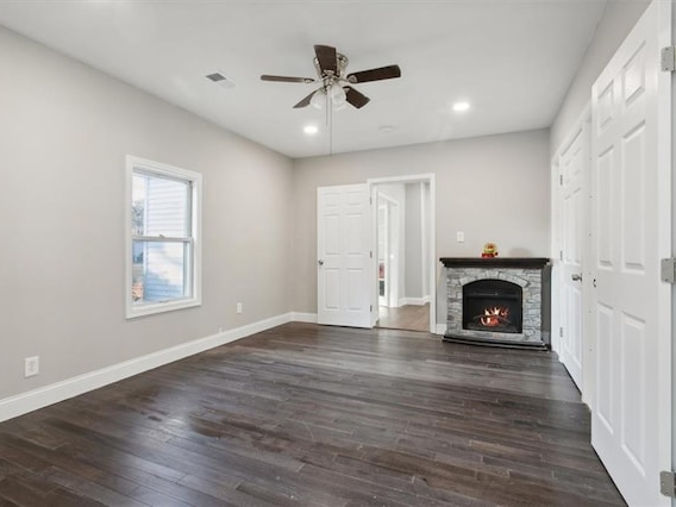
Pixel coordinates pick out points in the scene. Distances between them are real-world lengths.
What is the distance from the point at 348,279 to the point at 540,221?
108 inches

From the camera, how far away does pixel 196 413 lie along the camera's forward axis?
8.38 ft

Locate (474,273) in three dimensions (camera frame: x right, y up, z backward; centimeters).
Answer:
(175, -25, -467)

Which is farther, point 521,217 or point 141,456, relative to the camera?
point 521,217

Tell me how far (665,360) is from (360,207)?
443 centimetres

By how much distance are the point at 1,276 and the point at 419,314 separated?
5.76m

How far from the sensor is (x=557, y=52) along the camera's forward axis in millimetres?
2894

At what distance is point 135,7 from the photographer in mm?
2302

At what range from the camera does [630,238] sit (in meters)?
1.65

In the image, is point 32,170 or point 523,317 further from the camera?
point 523,317

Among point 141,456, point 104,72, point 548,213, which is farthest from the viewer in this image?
point 548,213

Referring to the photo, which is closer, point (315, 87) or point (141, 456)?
point (141, 456)

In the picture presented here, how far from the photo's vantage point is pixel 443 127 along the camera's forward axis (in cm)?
460

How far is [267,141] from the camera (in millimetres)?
5090

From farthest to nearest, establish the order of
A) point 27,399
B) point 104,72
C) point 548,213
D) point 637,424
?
point 548,213, point 104,72, point 27,399, point 637,424

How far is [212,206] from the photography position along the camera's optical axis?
172 inches

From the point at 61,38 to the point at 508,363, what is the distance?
15.9 feet

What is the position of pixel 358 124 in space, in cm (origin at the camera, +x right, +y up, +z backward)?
(25, 160, -445)

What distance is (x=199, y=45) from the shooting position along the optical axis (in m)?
2.74

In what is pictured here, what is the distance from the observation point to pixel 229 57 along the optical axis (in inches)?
115

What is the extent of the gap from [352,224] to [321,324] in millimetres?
1672

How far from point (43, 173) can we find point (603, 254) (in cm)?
379

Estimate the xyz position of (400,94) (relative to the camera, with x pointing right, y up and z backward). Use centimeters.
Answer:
(63, 160, -363)
